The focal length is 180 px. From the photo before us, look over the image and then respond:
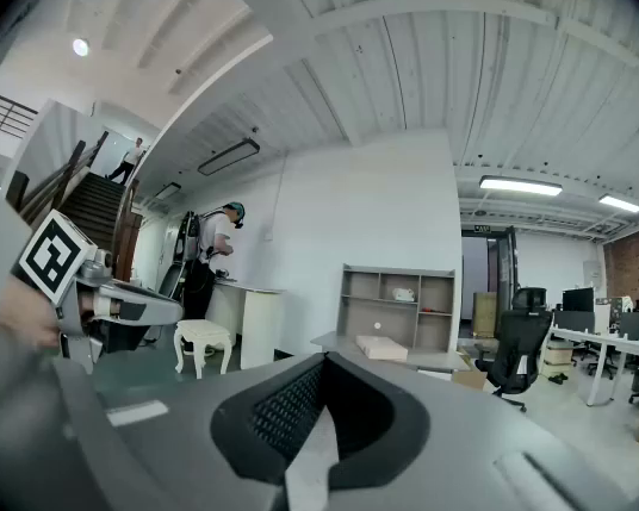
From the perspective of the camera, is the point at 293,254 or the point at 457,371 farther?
the point at 293,254

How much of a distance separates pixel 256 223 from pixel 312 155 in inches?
43.82

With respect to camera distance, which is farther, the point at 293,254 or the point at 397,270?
the point at 293,254

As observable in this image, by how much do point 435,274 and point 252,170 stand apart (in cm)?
281.7

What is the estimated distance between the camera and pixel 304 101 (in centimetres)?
156.0

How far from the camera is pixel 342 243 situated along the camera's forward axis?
167.5 cm

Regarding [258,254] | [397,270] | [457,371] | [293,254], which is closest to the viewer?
[457,371]

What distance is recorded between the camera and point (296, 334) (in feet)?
5.56

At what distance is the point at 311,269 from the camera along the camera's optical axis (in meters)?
1.77

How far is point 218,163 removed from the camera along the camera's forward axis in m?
2.11

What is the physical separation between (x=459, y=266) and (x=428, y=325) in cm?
53.0

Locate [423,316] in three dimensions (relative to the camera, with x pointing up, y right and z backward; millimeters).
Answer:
(-469, 810, -1228)

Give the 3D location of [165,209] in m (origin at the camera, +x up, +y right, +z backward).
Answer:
(1.365, -4.384, -4.237)

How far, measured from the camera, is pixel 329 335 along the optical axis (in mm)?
1364

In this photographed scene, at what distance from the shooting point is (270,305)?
1.42m

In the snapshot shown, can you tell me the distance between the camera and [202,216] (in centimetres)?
151.4

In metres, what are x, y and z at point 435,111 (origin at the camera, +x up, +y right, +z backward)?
(1.465, 1.128, -1.334)

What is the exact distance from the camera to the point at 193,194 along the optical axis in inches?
140.31

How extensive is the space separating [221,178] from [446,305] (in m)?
3.88

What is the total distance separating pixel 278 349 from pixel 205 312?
82.9 cm

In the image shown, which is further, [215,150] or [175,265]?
[215,150]

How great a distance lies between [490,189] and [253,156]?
140.28 inches

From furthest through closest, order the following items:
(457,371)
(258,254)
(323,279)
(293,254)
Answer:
(258,254), (293,254), (323,279), (457,371)
